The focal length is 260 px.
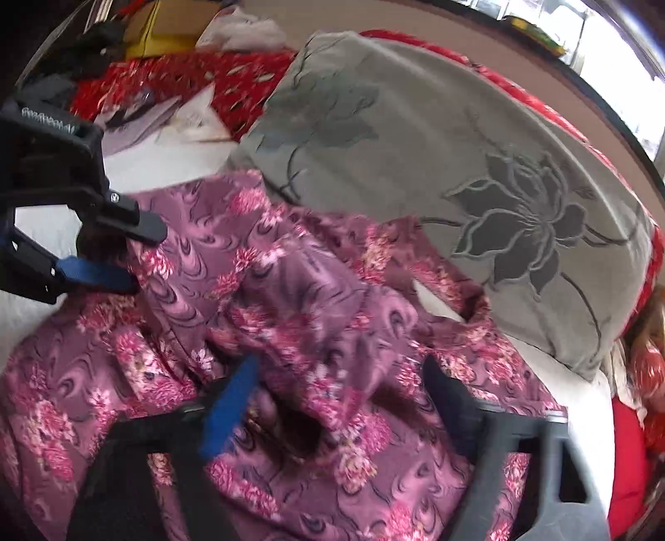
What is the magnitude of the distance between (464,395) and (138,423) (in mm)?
106

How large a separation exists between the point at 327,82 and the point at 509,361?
1.176 ft

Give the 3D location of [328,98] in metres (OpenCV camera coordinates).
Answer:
(-0.010, -0.212, 0.235)

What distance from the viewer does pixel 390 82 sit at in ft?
0.709

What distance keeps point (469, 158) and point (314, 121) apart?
0.173 m

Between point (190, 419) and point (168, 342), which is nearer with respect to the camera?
point (190, 419)

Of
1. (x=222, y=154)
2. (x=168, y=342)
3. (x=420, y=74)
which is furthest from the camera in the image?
(x=222, y=154)

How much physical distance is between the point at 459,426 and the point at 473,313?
173 mm

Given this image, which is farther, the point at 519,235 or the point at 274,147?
the point at 274,147

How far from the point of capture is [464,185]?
221mm

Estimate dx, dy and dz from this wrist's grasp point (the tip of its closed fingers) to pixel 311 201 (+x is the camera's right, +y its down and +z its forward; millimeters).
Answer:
(-27, -121, 119)

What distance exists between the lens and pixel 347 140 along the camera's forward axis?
0.780 ft

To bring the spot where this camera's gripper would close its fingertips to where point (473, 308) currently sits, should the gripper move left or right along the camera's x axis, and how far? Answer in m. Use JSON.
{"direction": "right", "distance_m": 0.127}

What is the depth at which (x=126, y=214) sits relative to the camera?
8.6 centimetres

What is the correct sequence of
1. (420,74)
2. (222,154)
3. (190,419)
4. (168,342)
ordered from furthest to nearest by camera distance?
1. (222,154)
2. (420,74)
3. (168,342)
4. (190,419)

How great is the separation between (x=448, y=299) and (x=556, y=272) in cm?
14.7

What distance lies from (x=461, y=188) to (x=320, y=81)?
0.671 feet

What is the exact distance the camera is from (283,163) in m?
0.250

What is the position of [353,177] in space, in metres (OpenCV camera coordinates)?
(0.016, -0.108, 0.243)

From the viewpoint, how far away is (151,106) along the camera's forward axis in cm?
38.2

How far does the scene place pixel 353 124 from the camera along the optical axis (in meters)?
0.233

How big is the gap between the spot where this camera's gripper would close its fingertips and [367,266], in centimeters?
9.6

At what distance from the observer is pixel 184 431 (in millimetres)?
54

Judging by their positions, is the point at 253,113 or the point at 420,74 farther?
the point at 253,113

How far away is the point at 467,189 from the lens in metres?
0.221

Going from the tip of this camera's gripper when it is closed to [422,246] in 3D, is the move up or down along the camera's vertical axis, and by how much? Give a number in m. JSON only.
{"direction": "up", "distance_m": 0.073}

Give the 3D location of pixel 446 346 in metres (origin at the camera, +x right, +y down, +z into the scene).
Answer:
(0.087, 0.049, 0.187)
